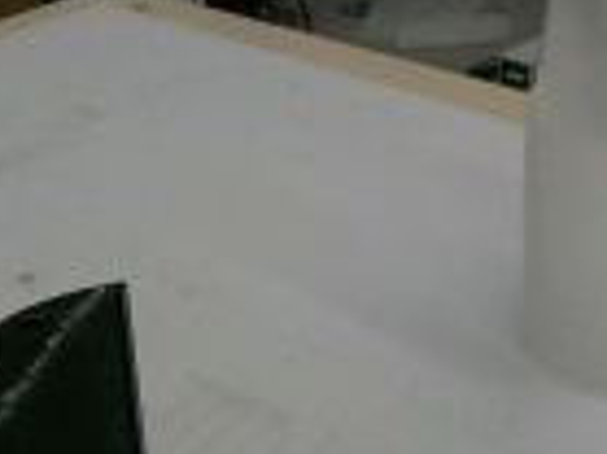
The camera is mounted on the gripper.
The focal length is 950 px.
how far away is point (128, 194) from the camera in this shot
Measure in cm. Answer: From the viewpoint of this photo, point (128, 194) is 48.7 cm away.
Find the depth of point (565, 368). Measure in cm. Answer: The distance from the camera to point (565, 368) comes out to 32.4 cm.
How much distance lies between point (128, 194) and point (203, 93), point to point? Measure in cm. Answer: Going straight from point (128, 194) to point (203, 93) covers 12.0 cm.
